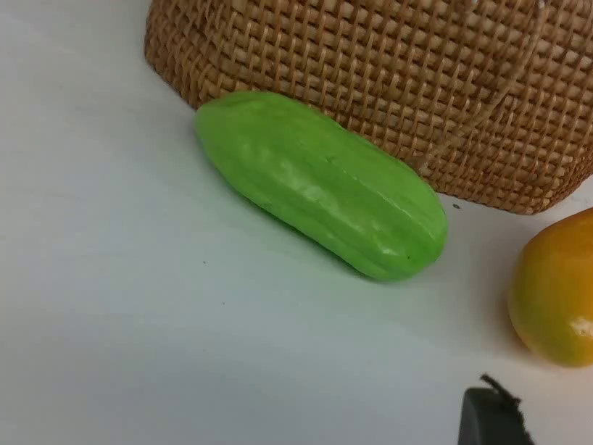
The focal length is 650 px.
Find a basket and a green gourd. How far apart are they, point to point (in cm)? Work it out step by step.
Basket: at (499, 89), depth ~ 30.0 cm
Green gourd: at (302, 167), depth ~ 27.2 cm
Gap across the image ~ 9.8 cm
Depth gap = 30.0 - 27.2 = 2.8 cm
Straight-line distance = sqrt(gap across the image**2 + depth gap**2) = sqrt(9.8**2 + 2.8**2) = 10.2 cm
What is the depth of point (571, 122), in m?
0.312
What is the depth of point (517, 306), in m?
0.282
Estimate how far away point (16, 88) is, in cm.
29.1
